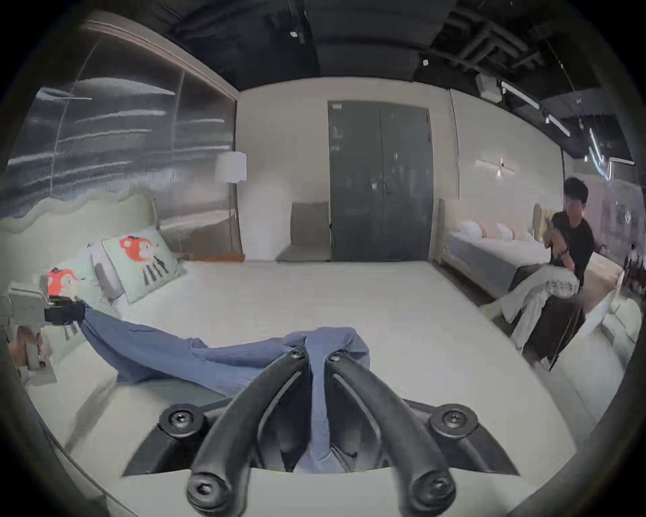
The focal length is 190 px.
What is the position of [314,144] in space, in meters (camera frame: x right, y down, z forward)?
(-0.113, -1.543, 2.261)

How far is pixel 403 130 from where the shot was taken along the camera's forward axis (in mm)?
2089

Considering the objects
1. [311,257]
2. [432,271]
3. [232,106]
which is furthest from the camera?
[232,106]

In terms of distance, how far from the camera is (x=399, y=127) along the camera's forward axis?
207.8 centimetres

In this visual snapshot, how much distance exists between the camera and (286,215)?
8.394 feet

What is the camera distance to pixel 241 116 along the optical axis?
2178 millimetres

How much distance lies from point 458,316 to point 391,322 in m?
0.247

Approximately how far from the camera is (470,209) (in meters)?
2.089

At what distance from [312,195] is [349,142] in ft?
2.894

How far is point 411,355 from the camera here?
0.403m

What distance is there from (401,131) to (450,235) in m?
1.558

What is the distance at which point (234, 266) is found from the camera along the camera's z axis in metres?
1.075

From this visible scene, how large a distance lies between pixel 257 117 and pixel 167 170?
162.7 centimetres

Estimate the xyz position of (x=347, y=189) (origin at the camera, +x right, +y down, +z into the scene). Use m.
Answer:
(0.321, -0.929, 2.419)

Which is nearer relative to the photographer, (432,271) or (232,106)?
(432,271)

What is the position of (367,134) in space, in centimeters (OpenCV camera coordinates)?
(59.4, -167.8, 216.2)

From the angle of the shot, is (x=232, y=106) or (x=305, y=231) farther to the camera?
(x=232, y=106)

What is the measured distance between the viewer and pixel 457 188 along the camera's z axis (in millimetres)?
2233

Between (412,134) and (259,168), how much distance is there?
220.2 centimetres

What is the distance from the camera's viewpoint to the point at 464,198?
7.341 feet

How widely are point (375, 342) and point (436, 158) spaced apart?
2.769 metres

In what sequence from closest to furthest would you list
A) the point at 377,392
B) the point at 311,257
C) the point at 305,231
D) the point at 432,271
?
1. the point at 377,392
2. the point at 432,271
3. the point at 311,257
4. the point at 305,231

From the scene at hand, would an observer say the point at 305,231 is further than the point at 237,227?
No
